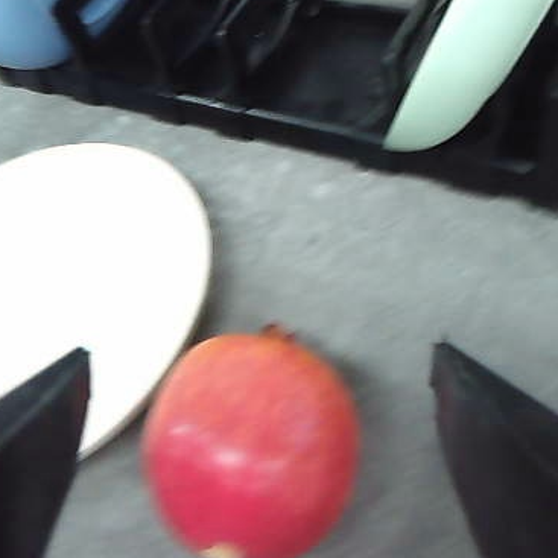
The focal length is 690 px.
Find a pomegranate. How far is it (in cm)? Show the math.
Position in the image: (250, 447)
Edges: (142, 466), (359, 431)
Span in the image = √((359 − 142)² + (466 − 431)²) = 220 px
Physical span ≈ 7.7 cm
Distance = focal length × physical span / span in the image = 690 × 7.7 / 220 = 24.1 cm
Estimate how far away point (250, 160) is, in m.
0.397
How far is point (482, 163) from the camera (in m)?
0.324
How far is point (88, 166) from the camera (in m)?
0.400
